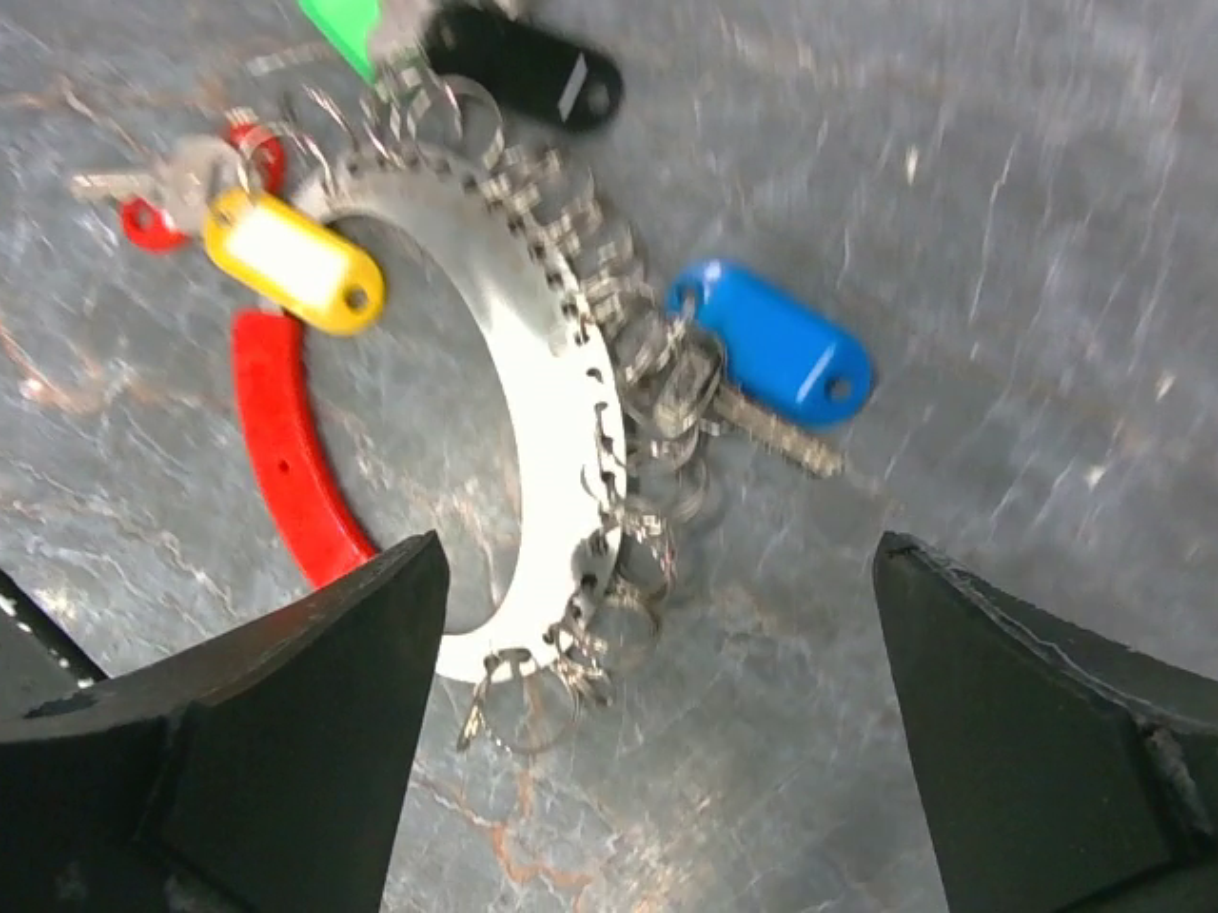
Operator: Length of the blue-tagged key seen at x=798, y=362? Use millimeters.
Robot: 51 mm
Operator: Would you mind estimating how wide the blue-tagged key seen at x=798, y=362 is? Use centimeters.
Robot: 2.3 cm
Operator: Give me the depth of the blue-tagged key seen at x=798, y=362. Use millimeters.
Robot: 179 mm
